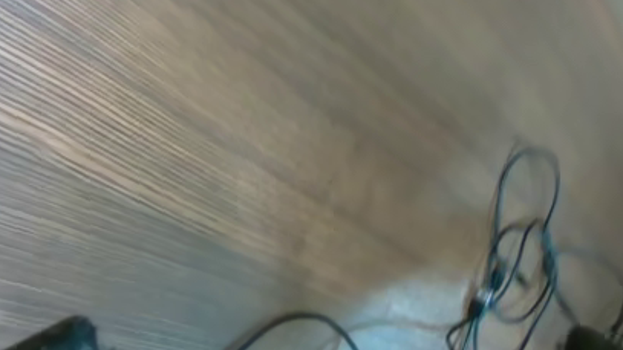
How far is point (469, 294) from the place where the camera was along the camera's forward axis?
438mm

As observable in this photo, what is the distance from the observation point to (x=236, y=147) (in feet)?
0.940

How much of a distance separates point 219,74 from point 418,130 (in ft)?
0.534

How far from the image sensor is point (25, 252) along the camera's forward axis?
23.5 cm

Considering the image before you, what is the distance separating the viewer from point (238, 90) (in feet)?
0.923

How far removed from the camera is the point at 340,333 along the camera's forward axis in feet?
1.171

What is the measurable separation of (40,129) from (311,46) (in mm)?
154

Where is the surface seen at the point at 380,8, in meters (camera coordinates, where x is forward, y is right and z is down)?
(0.329, 0.046, -0.111)

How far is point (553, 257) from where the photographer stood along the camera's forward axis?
515mm

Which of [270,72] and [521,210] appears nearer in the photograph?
[270,72]

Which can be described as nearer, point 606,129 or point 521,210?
point 521,210

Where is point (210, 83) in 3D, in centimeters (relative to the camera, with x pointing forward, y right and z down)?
(27.1, -5.4, -5.0)

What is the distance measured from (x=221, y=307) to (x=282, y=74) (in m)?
0.143

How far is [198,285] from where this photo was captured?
28.7 cm

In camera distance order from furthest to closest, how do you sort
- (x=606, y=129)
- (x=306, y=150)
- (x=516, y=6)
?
1. (x=606, y=129)
2. (x=516, y=6)
3. (x=306, y=150)

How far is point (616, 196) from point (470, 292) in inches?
10.90

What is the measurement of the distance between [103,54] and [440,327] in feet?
1.104

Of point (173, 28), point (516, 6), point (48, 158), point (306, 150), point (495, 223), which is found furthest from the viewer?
point (495, 223)

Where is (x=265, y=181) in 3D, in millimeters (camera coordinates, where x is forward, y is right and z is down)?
(301, -27, 4)

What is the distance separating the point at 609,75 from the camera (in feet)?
1.718

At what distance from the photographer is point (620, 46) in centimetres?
52.6

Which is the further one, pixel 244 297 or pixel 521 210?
pixel 521 210

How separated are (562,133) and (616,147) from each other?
12.5 cm
